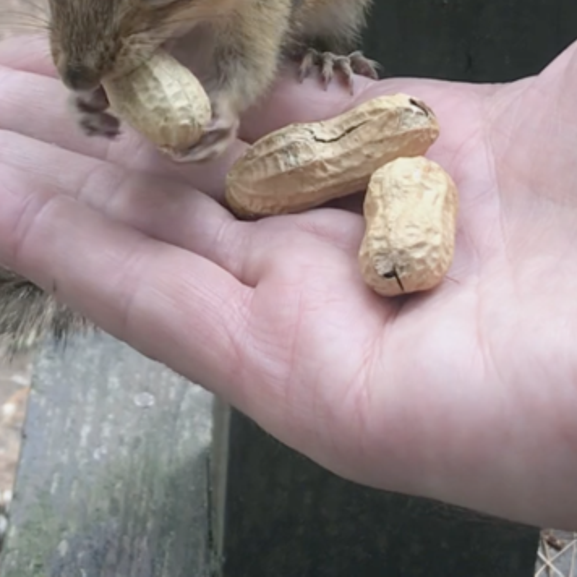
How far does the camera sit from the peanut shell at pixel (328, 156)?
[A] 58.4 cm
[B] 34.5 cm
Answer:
B
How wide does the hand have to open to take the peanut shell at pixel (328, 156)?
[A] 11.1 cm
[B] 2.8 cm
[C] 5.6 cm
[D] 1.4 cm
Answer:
D
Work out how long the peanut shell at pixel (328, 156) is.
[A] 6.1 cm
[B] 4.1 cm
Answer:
B
